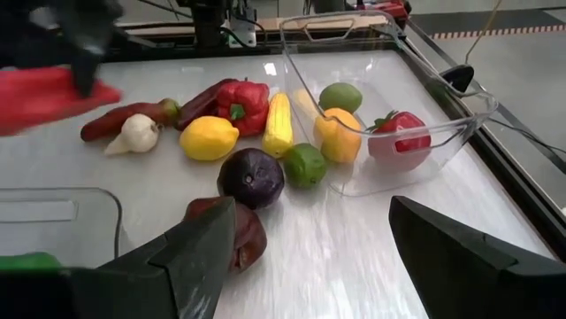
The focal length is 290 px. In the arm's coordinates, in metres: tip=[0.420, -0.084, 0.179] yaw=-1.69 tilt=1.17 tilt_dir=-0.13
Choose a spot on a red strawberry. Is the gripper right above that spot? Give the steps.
Red strawberry: pixel (398, 135)
Spot straight below the gripper: below the picture
Offset right in the picture: about 0.092 m
Offset up in the picture: about 0.135 m
Picture right, in the arm's axes = (cos(yaw), sin(yaw)) = (cos(-1.69), sin(-1.69)) = (-0.119, -0.993)
Picture up, in the arm's axes = (-sin(yaw), cos(yaw)) = (0.993, -0.119)
Move = offset right * picture right + offset up * picture up = 0.092 * (-0.119, -0.993) + 0.135 * (0.993, -0.119) = (0.123, -0.107) m
New position = tip + move = (0.420, -0.084) + (0.123, -0.107) = (0.543, -0.191) m
Distance to move = sqrt(0.123^2 + (-0.107)^2) = 0.163 m
Lined up (within 0.02 m)? 0.163 >= 0.02, so no
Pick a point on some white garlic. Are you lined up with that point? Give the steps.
White garlic: pixel (133, 135)
Spot straight below the gripper: below the picture
Offset right in the picture: about -0.195 m
Offset up in the picture: about 0.212 m
Picture right, in the arm's axes = (cos(yaw), sin(yaw)) = (cos(-1.69), sin(-1.69)) = (-0.119, -0.993)
Picture up, in the arm's axes = (-sin(yaw), cos(yaw)) = (0.993, -0.119)
Move = offset right * picture right + offset up * picture up = -0.195 * (-0.119, -0.993) + 0.212 * (0.993, -0.119) = (0.234, 0.168) m
New position = tip + move = (0.420, -0.084) + (0.234, 0.168) = (0.654, 0.084) m
Distance to move = sqrt(0.234^2 + 0.168^2) = 0.288 m
Lined up (within 0.02 m)? 0.288 >= 0.02, so no
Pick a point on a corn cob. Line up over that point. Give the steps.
Corn cob: pixel (279, 123)
Spot straight below the gripper: below the picture
Offset right in the picture: about -0.016 m
Offset up in the picture: about 0.231 m
Picture right, in the arm's axes = (cos(yaw), sin(yaw)) = (cos(-1.69), sin(-1.69)) = (-0.119, -0.993)
Picture up, in the arm's axes = (-sin(yaw), cos(yaw)) = (0.993, -0.119)
Move = offset right * picture right + offset up * picture up = -0.016 * (-0.119, -0.993) + 0.231 * (0.993, -0.119) = (0.231, -0.012) m
New position = tip + move = (0.420, -0.084) + (0.231, -0.012) = (0.651, -0.096) m
Distance to move = sqrt(0.231^2 + (-0.012)^2) = 0.231 m
Lined up already (within 0.02 m)? 0.231 >= 0.02, so no
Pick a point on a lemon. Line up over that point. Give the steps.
Lemon: pixel (210, 138)
Spot straight below the gripper: below the picture
Offset right in the picture: about -0.096 m
Offset up in the picture: about 0.199 m
Picture right, in the arm's axes = (cos(yaw), sin(yaw)) = (cos(-1.69), sin(-1.69)) = (-0.119, -0.993)
Picture up, in the arm's axes = (-sin(yaw), cos(yaw)) = (0.993, -0.119)
Move = offset right * picture right + offset up * picture up = -0.096 * (-0.119, -0.993) + 0.199 * (0.993, -0.119) = (0.209, 0.072) m
New position = tip + move = (0.420, -0.084) + (0.209, 0.072) = (0.629, -0.012) m
Distance to move = sqrt(0.209^2 + 0.072^2) = 0.221 m
Lined up already (within 0.02 m)? 0.221 >= 0.02, so no
